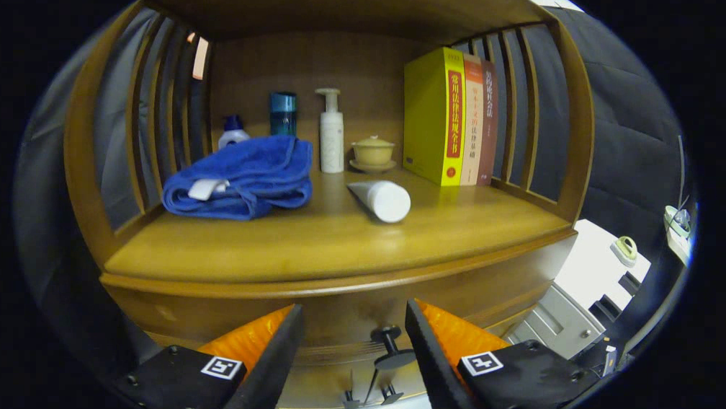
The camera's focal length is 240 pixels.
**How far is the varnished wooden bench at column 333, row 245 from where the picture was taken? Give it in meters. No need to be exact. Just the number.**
0.19

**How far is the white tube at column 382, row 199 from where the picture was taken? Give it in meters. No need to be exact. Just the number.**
0.22

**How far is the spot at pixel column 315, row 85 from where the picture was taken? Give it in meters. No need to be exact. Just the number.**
0.42

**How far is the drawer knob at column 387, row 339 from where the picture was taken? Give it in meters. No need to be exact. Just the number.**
0.17

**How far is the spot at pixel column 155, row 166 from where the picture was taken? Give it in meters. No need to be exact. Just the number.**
0.22

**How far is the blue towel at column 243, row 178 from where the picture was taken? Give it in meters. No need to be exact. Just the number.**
0.24

